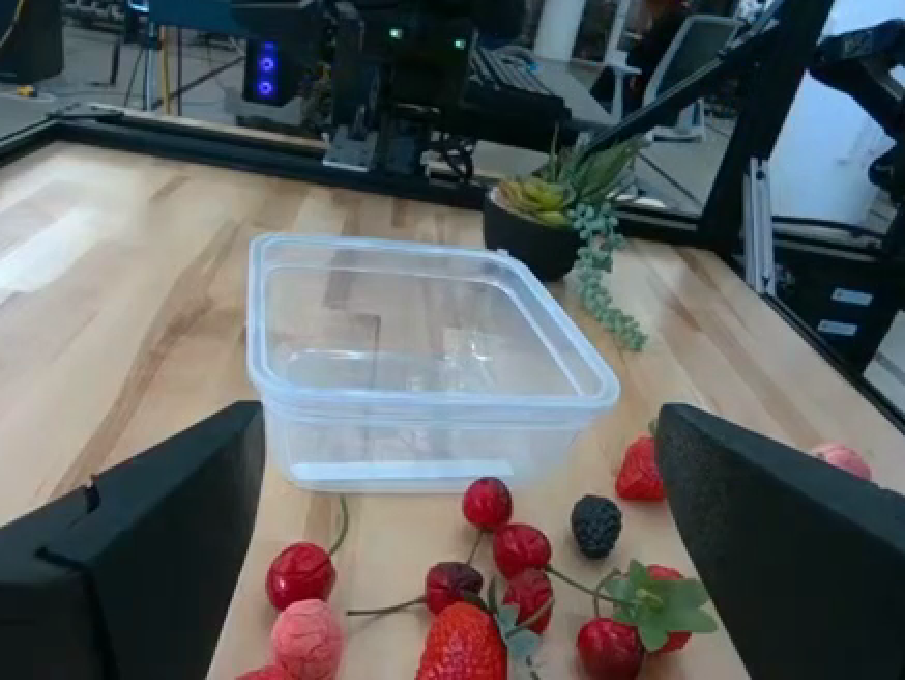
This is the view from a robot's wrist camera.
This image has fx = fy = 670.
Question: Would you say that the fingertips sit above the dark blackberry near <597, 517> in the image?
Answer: Yes.

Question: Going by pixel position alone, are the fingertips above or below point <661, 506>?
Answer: Above.

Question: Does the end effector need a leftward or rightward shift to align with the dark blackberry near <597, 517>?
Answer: Right.

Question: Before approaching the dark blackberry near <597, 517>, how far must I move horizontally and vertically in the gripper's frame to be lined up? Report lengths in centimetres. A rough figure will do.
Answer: Right: 8 centimetres, then down: 14 centimetres.

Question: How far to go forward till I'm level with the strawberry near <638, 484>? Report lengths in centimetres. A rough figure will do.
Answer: Roughly 20 centimetres.

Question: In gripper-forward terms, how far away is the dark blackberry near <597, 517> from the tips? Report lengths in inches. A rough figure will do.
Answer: Roughly 6 inches.

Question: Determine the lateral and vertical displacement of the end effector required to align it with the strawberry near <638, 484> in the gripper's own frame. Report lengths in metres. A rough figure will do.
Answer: Right: 0.11 metres, then down: 0.14 metres.

